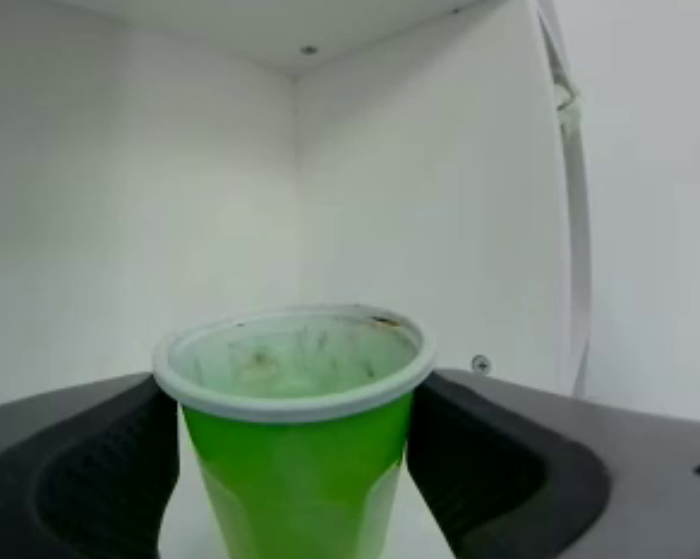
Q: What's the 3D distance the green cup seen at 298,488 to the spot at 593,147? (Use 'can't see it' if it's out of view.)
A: 59 cm
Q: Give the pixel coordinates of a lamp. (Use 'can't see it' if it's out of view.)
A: can't see it
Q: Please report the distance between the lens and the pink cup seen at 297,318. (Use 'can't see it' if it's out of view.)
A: can't see it
